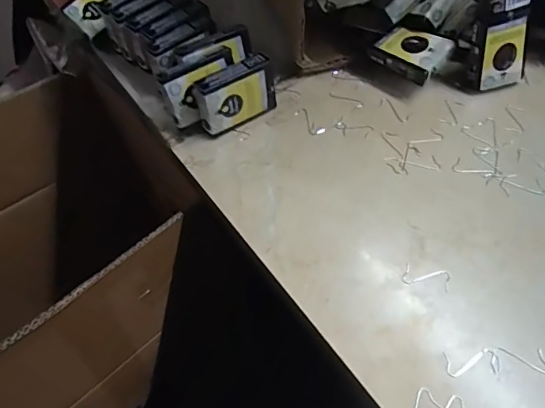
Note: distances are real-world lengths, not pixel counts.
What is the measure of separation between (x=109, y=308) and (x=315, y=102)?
281mm

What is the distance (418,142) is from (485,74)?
101 millimetres

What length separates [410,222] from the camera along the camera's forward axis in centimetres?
37.3

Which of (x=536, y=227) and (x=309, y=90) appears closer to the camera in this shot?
(x=536, y=227)

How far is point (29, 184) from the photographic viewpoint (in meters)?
0.666

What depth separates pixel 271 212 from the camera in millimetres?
383

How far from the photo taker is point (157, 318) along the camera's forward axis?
0.493 metres

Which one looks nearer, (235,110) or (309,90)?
(235,110)

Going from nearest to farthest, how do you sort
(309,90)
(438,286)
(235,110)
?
(438,286) < (235,110) < (309,90)

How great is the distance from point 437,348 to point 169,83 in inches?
12.04

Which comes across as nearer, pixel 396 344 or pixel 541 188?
pixel 396 344

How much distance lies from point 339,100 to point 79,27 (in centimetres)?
29.3

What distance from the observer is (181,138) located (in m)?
0.436

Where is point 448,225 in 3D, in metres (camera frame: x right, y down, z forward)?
(0.143, 0.017, 0.371)

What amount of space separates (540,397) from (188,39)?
1.335ft

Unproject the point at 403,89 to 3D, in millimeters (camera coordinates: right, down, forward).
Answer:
(133, -117, 463)

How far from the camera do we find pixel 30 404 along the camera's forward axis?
42.8 cm

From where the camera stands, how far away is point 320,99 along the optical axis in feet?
1.512

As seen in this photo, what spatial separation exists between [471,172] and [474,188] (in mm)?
19

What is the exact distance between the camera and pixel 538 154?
1.342ft

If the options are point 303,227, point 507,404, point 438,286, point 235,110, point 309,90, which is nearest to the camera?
point 507,404

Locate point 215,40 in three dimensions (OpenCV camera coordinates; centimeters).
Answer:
(-5.5, -15.8, 44.0)

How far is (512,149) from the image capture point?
16.26 inches
